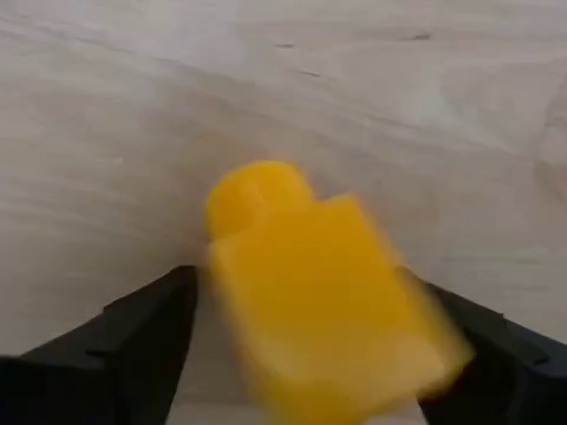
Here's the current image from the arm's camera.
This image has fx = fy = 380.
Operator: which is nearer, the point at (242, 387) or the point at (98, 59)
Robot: point at (98, 59)
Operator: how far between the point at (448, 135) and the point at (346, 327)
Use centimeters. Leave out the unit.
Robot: 7.5
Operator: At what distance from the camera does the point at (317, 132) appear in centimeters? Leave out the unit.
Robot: 10.7
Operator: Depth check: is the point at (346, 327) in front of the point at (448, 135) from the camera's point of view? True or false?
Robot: true
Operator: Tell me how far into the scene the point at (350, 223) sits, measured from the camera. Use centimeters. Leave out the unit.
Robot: 7.8
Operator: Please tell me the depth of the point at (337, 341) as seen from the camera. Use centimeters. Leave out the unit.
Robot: 6.7
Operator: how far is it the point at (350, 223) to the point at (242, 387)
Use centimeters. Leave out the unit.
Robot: 7.3
